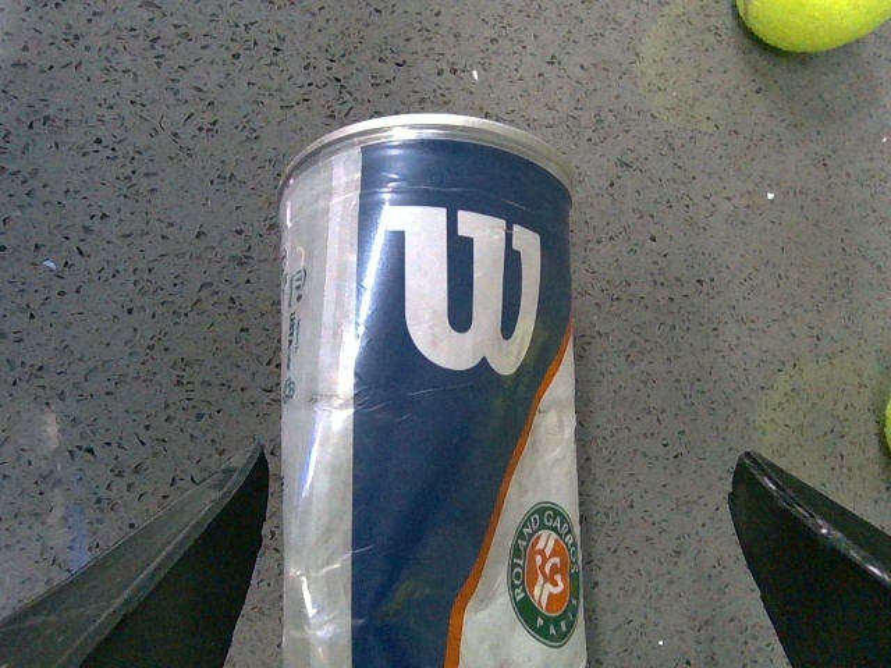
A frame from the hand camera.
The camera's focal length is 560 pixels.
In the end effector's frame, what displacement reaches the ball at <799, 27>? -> right by 0.131m, up by 0.068m, forward by 0.175m
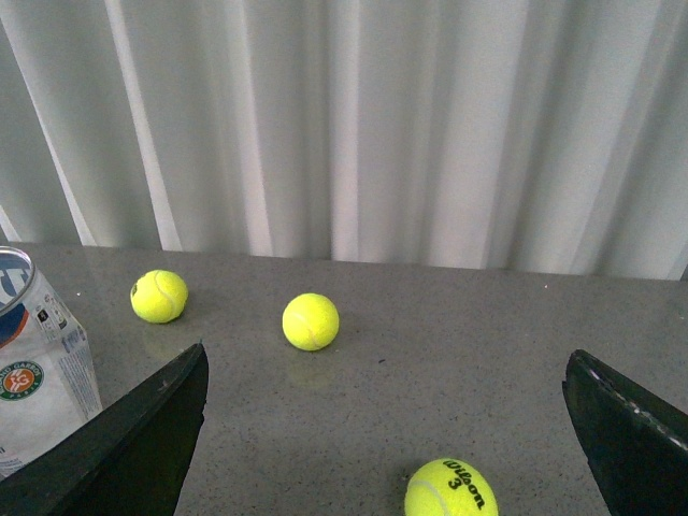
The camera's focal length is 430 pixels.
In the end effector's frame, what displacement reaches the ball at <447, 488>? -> right by 0.066m, down by 0.222m, forward by 0.107m
